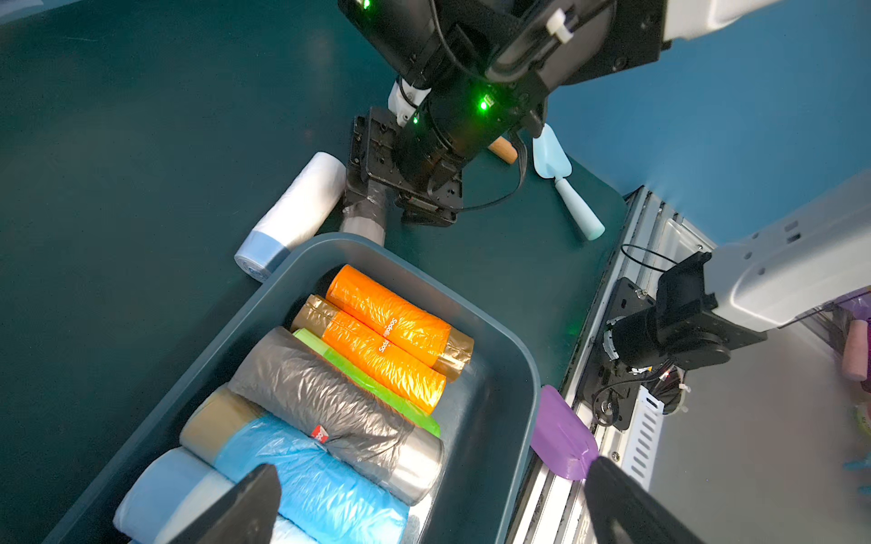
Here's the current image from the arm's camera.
Aiming the end effector at the white roll at pixel column 304, row 206 requires, in the camera image, a move up.
Ignoring sideways offset, the white roll at pixel column 304, row 206 is ahead of the fingertips along the gripper's pointing direction by 0.252m.
The grey roll at pixel column 286, row 378 is at a depth of 0.200m.
